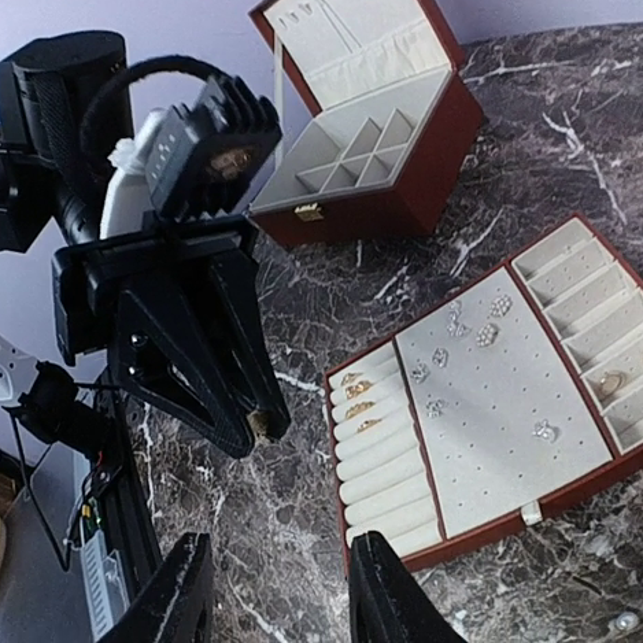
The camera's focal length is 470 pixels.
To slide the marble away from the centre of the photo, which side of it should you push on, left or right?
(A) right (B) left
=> B
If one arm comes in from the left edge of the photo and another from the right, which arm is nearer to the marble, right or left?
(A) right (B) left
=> A
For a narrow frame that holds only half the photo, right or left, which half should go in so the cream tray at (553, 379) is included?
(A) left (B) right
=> B
